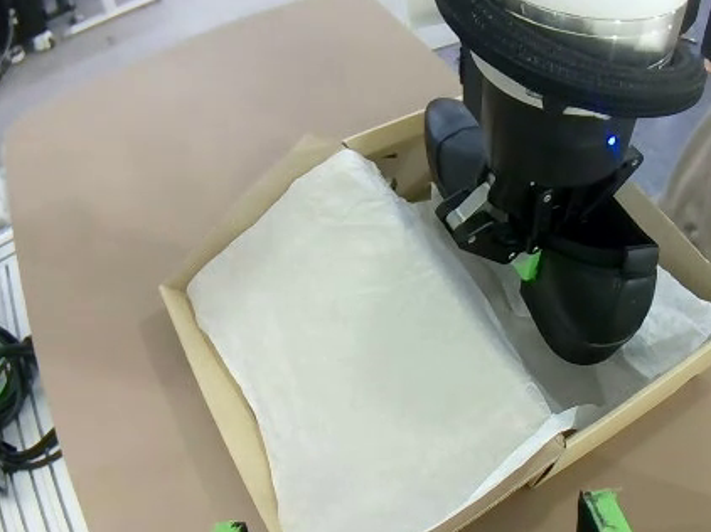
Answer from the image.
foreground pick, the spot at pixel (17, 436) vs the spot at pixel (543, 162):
the spot at pixel (543, 162)
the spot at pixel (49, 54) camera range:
262 centimetres
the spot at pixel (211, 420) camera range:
54 centimetres
